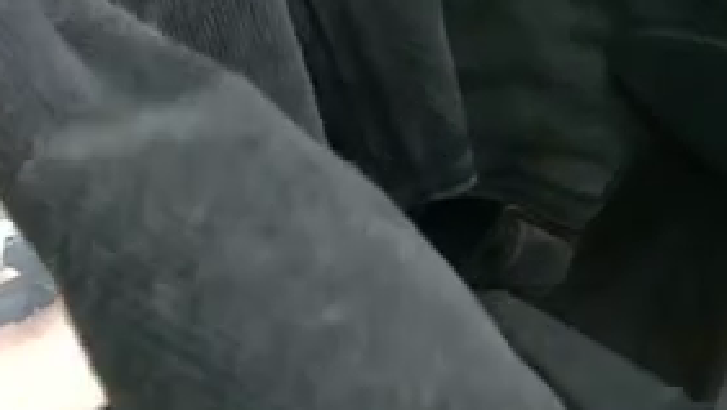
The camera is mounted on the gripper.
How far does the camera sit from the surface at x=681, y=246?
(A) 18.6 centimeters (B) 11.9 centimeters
A
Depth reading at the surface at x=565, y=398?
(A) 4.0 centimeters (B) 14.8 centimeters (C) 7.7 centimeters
C
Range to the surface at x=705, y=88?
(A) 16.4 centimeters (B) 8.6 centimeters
A
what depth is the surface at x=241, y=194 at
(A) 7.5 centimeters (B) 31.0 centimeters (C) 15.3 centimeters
A
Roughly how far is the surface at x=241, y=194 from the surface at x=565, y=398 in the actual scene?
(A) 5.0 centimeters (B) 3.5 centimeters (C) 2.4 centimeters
B
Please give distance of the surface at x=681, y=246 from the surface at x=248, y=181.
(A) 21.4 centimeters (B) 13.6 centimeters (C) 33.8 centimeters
B
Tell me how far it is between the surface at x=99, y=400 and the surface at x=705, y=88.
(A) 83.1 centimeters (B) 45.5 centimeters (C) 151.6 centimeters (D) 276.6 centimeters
B
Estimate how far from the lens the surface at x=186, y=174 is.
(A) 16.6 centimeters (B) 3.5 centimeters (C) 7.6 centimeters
C
